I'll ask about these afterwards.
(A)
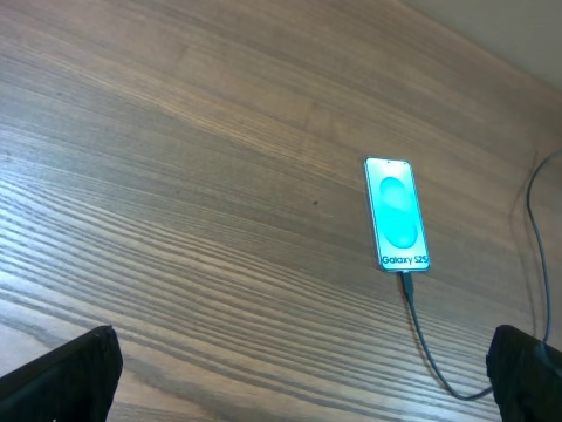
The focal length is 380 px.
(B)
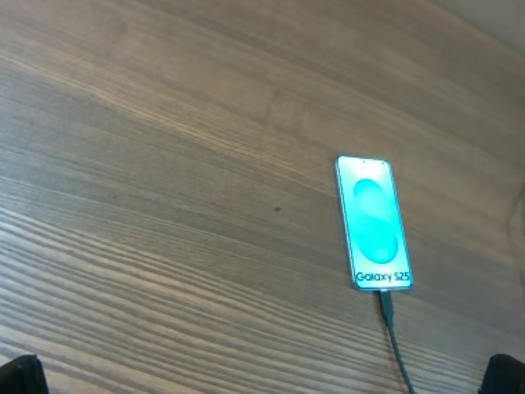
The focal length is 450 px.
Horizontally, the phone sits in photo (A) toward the right.
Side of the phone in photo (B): right.
